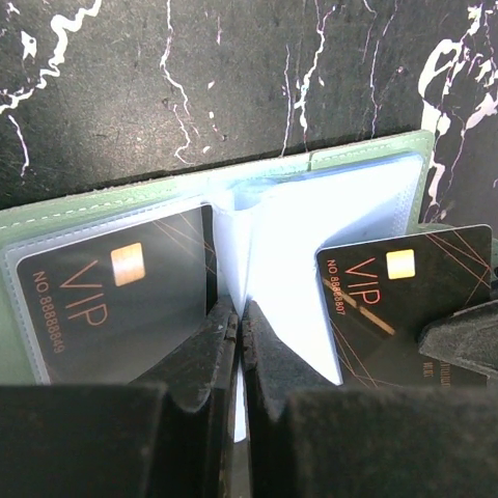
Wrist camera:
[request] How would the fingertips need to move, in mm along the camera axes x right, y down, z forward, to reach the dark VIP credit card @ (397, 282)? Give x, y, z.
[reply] 54, -8, 1
